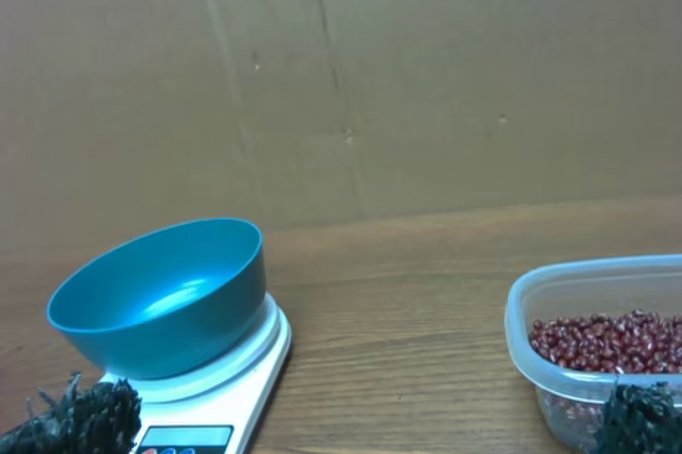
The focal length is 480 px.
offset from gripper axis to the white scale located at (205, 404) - 12.2 centimetres left, 18.4 centimetres down
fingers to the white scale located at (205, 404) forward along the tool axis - 18.9 centimetres
